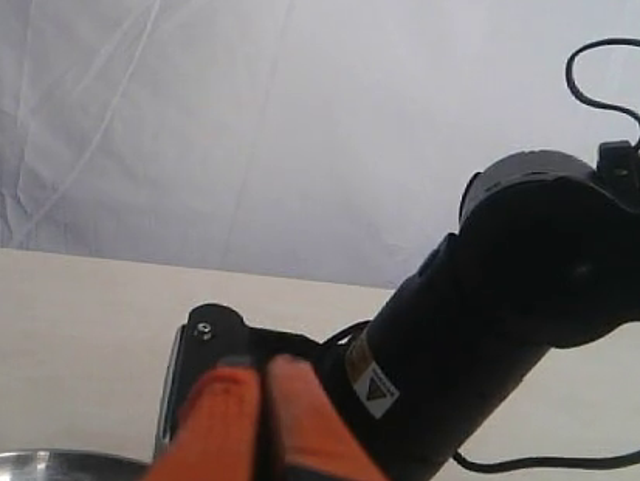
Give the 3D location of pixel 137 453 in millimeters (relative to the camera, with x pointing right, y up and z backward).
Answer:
(-96, -111, -399)

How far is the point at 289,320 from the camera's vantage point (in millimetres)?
599

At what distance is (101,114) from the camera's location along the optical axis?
2.117 feet

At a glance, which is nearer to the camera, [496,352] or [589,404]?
[496,352]

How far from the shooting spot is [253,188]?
0.720 meters

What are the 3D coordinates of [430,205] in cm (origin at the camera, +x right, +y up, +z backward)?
(11.1, 3.6, -78.4)

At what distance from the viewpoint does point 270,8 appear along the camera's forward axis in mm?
652

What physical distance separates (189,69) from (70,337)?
0.912 feet

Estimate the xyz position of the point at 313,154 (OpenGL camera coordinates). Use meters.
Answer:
(-0.006, 0.082, -0.723)

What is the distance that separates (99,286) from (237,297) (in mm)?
112

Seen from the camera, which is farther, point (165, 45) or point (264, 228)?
point (264, 228)

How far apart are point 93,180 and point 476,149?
1.222 ft

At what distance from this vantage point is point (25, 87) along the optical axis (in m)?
0.614

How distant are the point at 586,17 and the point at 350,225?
0.964ft

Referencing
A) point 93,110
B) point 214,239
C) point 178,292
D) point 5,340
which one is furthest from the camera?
point 214,239

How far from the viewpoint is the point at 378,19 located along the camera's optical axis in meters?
0.685

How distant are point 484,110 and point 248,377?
683mm

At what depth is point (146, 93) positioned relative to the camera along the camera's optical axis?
0.650m

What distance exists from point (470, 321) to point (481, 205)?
0.133 feet

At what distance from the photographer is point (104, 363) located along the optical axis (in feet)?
1.520

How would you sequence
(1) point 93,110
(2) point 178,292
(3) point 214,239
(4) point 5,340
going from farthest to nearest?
1. (3) point 214,239
2. (1) point 93,110
3. (2) point 178,292
4. (4) point 5,340

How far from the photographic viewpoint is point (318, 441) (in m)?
0.091
